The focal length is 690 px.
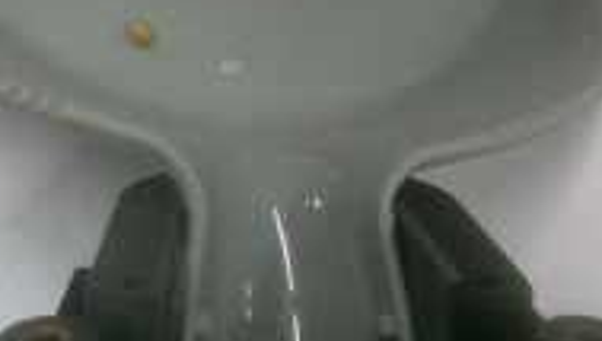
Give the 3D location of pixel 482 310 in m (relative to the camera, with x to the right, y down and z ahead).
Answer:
(0.019, 0.015, 0.074)

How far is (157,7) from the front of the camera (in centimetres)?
12.2

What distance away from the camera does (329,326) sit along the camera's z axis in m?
0.081

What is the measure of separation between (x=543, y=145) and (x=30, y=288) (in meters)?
0.107

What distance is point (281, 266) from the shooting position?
8.6 centimetres

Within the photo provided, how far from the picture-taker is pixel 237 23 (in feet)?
0.411

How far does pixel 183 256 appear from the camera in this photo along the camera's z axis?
8.3 cm

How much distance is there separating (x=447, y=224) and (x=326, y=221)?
0.049 ft

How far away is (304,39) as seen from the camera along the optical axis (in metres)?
0.128

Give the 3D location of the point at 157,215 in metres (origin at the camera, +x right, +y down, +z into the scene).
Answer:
(-0.018, 0.006, 0.086)

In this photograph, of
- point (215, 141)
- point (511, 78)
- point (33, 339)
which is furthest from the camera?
point (511, 78)

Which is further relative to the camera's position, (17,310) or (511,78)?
(511,78)

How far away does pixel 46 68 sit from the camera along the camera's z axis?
10.5 centimetres

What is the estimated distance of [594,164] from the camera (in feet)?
0.505

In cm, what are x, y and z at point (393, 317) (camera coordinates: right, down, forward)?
(1.0, 1.7, 8.2)

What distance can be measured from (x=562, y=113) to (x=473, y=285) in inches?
1.67

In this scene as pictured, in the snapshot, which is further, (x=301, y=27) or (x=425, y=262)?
(x=301, y=27)

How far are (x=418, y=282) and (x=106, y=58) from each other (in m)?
0.062

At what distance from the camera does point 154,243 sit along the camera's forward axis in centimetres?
8.0

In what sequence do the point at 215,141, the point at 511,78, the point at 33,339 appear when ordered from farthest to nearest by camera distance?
the point at 511,78
the point at 215,141
the point at 33,339

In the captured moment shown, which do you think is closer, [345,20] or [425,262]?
[425,262]

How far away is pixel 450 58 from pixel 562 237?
0.140 ft
